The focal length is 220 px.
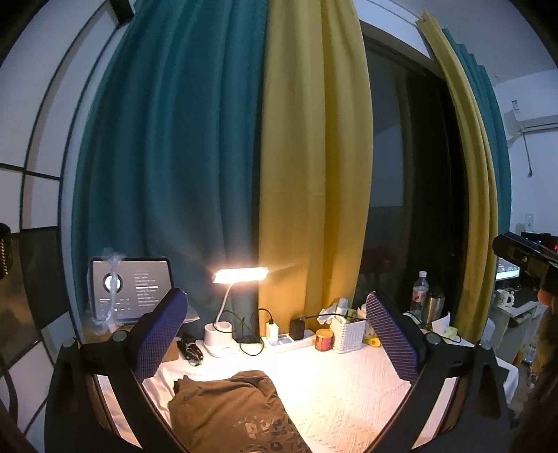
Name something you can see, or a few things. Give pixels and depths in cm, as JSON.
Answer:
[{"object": "small red jar", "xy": [324, 340], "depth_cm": 61.5}, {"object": "tablet", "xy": [131, 289], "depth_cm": 44.4}, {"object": "curtains", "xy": [209, 174], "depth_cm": 51.7}, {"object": "white basket", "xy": [347, 331], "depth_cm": 59.3}, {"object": "table", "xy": [349, 390], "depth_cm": 41.3}, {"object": "brown shirt", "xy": [227, 411], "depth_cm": 31.5}]

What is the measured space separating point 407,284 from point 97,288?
4.600 feet

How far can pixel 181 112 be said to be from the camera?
0.500 metres

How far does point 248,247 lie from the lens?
2.027 feet

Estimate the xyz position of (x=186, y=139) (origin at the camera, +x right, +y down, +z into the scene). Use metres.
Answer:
(-0.251, -0.249, 0.512)

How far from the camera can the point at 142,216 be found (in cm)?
54.1

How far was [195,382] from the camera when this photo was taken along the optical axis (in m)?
0.401

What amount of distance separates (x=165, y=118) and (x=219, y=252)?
424 mm

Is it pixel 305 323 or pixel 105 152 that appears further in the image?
pixel 305 323

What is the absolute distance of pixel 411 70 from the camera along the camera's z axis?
0.823 metres

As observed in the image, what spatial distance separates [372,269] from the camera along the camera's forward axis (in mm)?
1029

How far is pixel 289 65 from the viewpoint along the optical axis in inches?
20.53

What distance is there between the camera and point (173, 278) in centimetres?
57.1

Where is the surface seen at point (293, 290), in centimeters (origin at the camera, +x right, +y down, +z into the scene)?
(4.8, 18.8, 65.3)

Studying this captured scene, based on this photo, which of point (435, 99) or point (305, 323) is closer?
point (305, 323)

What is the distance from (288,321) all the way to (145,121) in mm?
783

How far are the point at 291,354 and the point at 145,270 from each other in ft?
1.663

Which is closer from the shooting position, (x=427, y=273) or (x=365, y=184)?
(x=365, y=184)
